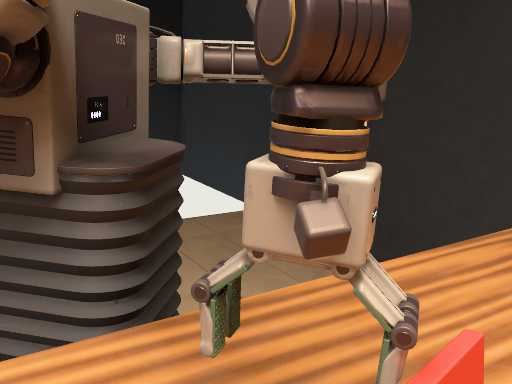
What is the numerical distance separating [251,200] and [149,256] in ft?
1.706

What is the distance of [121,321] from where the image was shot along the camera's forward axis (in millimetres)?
749

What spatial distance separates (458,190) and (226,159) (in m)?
2.542

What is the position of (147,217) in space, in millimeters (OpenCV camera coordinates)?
(-174, 41, 759)

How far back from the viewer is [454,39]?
2.651 metres

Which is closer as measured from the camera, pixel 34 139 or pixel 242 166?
pixel 34 139

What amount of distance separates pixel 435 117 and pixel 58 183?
2.542 m

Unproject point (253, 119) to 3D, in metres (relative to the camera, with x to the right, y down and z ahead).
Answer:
(-0.023, -0.661, 4.323)

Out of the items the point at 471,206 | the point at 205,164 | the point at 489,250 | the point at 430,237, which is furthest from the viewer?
the point at 205,164

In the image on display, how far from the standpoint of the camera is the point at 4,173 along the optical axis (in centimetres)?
67.0

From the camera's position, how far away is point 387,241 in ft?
10.414

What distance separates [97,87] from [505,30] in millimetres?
2353

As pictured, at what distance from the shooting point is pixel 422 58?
282.9 cm

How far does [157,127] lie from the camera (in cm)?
539.7

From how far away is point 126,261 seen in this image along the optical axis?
0.721 metres

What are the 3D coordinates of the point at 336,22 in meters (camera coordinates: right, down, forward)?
(0.043, -0.090, 0.253)

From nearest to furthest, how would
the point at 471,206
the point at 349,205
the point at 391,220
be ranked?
1. the point at 349,205
2. the point at 471,206
3. the point at 391,220

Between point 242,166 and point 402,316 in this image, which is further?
point 242,166

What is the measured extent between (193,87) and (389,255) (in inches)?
118.77

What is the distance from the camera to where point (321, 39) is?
9.98 inches

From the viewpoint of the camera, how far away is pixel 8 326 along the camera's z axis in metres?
0.751

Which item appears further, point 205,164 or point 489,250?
point 205,164

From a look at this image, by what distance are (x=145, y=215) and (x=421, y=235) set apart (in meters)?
2.512
